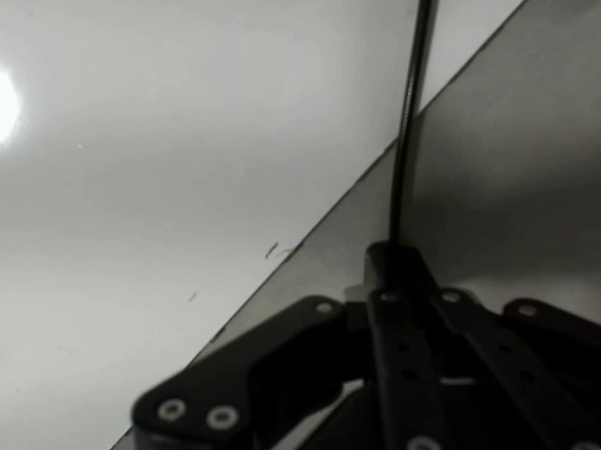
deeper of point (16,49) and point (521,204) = point (521,204)
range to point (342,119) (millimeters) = 155
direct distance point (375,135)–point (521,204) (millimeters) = 63
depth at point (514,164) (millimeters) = 164
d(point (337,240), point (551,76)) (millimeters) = 93
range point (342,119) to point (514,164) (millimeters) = 65
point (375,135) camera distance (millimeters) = 158
